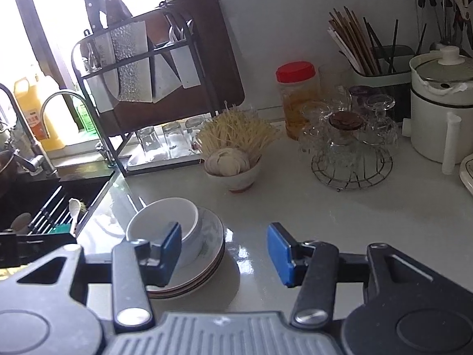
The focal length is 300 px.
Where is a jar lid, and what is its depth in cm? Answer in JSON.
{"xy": [301, 70], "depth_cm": 64.2}
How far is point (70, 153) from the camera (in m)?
1.026
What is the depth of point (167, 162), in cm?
74.7
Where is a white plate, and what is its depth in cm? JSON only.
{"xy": [185, 279], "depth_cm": 41.1}
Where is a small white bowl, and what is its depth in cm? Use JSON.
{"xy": [149, 224], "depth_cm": 48.5}
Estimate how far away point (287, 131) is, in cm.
73.4
